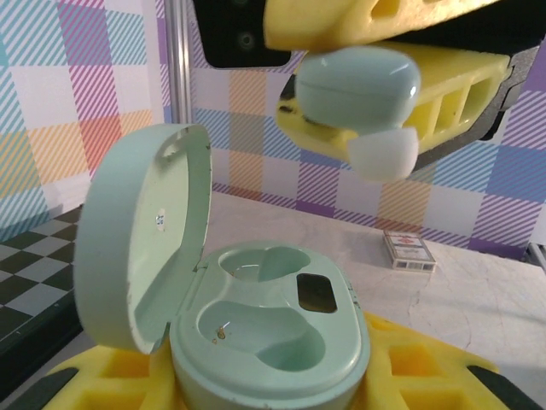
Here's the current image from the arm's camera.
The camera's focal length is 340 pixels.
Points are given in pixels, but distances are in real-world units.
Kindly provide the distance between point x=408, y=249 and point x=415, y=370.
My estimate is 48.1 cm.
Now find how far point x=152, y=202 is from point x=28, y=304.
35.5 cm or so.
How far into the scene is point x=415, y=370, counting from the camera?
The camera is 6.7 cm from point x=415, y=370.
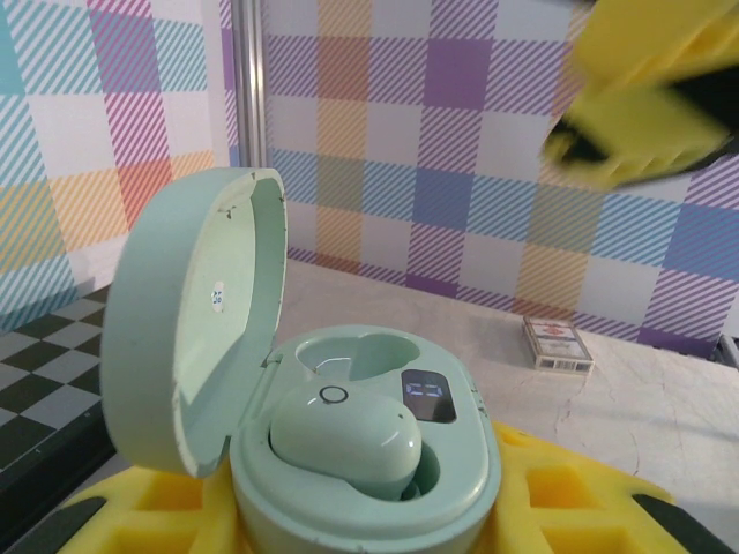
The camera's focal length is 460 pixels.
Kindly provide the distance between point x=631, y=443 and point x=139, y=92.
My estimate is 68.1 cm.
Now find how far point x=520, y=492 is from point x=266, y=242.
6.3 cm or so.
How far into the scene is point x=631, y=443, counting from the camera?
The camera is 39.9 cm from point x=631, y=443.
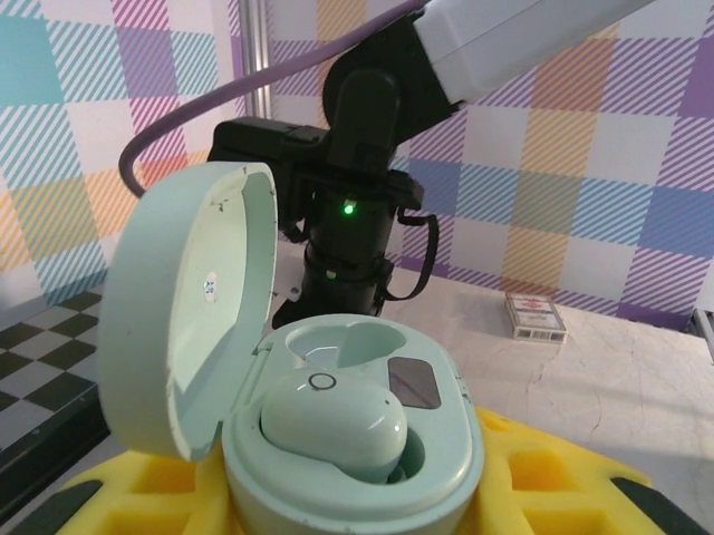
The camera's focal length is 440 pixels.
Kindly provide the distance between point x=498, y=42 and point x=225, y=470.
My estimate is 23.5 cm.
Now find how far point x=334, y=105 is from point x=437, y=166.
49.4 cm or so.
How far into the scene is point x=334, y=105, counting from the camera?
The camera is 24.3 cm from point x=334, y=105.
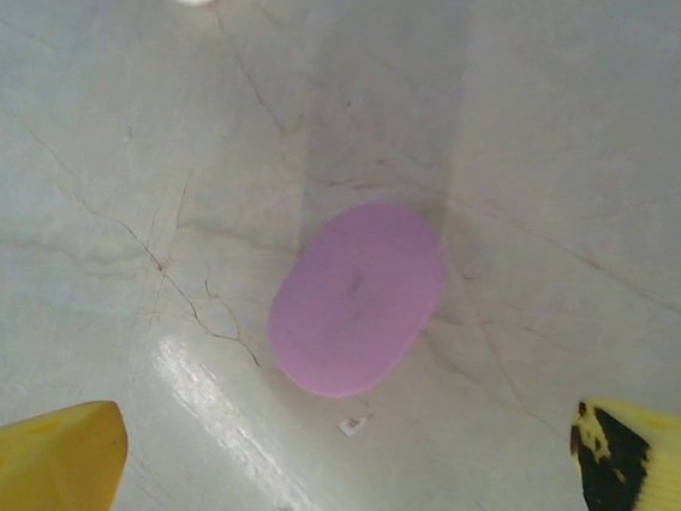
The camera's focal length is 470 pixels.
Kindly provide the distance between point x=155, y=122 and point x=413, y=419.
My estimate is 14.4 cm.
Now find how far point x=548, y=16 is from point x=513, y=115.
3.8 cm or so.
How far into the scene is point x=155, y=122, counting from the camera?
The camera is 18.1 cm from point x=155, y=122.
